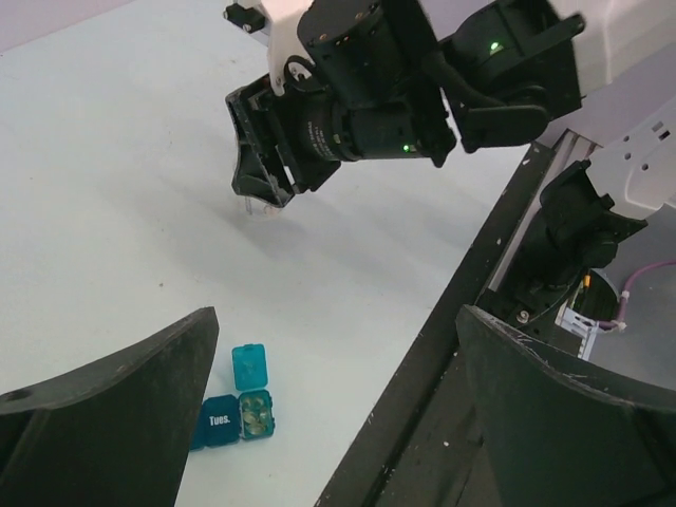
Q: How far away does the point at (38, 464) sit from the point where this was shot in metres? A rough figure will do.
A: 0.07m.
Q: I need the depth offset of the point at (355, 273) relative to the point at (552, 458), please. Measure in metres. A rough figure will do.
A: 0.38m.
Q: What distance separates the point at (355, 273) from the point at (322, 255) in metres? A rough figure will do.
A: 0.04m.
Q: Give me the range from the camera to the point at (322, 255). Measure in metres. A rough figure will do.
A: 0.48m.
